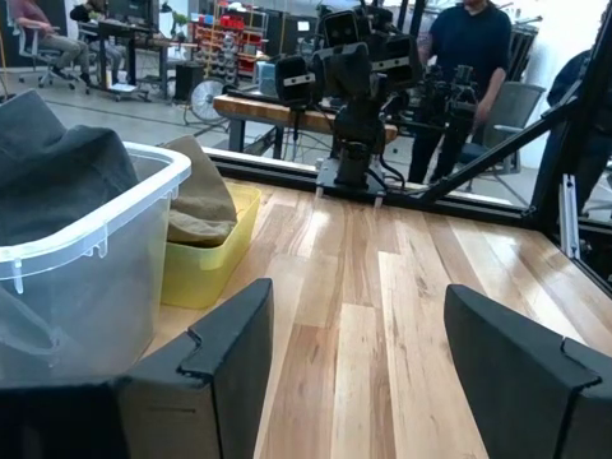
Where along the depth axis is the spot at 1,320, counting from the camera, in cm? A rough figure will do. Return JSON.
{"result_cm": 19}
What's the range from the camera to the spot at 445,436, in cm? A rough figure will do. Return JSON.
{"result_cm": 29}
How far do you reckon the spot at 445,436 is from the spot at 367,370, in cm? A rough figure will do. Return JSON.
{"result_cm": 8}
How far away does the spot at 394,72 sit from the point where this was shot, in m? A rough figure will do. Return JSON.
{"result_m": 0.54}
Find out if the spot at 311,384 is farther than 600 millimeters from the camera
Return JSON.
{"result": false}
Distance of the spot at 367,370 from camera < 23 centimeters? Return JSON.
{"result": false}
